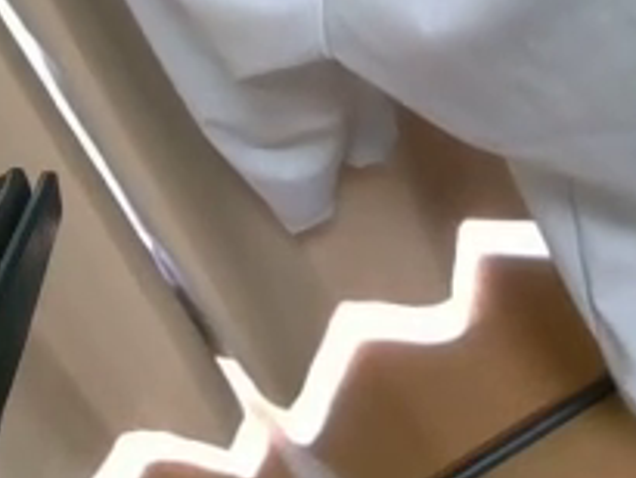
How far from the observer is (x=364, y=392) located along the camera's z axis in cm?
101.3

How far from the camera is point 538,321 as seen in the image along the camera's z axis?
1.01 m

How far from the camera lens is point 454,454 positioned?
0.94 metres

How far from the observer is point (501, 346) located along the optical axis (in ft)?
3.29

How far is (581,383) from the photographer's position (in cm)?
95.5

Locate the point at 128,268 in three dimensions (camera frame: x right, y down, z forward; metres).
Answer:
(-0.148, 0.023, 0.801)

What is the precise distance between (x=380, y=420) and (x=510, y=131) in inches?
23.83

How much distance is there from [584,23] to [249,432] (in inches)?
27.89

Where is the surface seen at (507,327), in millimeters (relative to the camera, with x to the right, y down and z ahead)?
(191, 88, 1015)

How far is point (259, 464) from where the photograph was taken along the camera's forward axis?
3.256ft

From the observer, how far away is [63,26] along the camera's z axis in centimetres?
66.8

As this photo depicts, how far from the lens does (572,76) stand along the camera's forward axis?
386mm

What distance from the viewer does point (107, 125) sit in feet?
2.39

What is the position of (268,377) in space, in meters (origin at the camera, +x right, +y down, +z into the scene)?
(-0.046, 0.131, 0.967)
